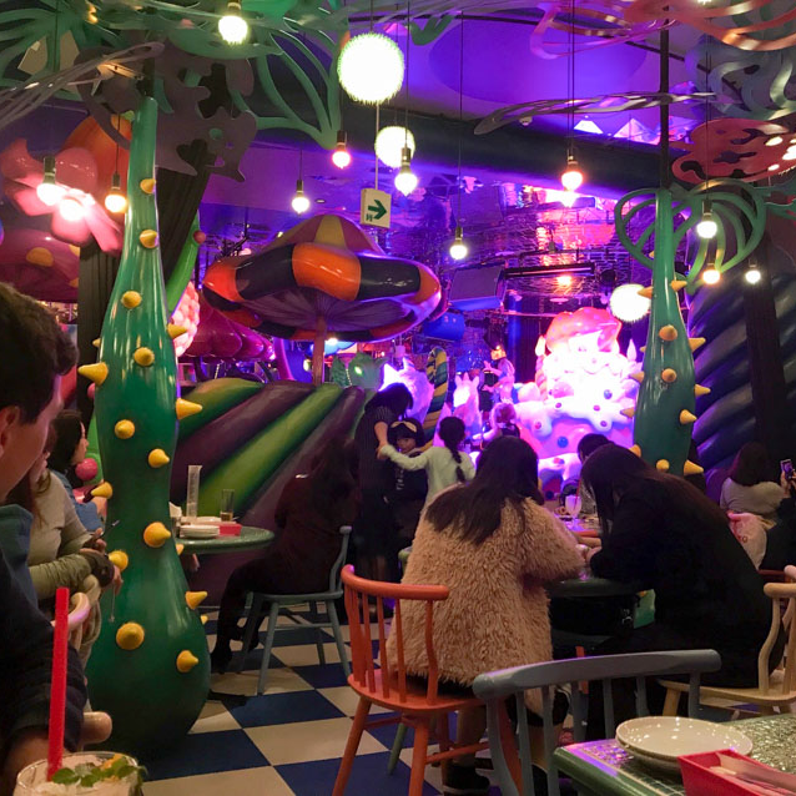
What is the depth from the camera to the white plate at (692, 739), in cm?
136.5
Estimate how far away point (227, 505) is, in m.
4.977
